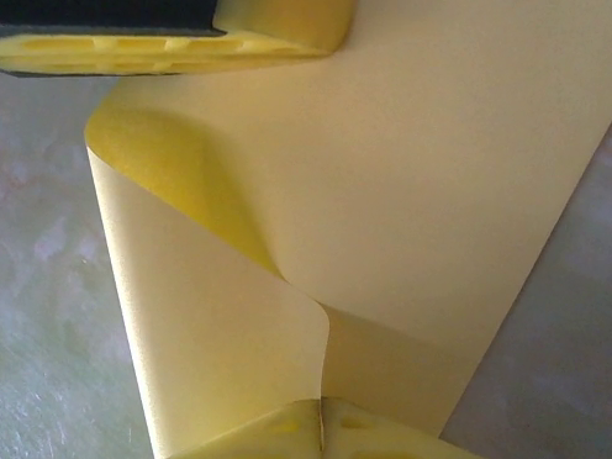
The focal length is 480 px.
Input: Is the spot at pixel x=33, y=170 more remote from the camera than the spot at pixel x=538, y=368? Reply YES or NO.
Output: YES
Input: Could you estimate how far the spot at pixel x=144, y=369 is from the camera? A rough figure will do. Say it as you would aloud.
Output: Eleven centimetres
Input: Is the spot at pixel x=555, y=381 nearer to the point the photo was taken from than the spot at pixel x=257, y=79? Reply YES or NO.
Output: YES
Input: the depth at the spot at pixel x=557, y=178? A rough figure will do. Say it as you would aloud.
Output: Eight centimetres
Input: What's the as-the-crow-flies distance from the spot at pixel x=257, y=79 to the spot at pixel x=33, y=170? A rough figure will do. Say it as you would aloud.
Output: Eight centimetres
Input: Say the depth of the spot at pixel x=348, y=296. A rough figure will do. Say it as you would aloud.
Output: Nine centimetres
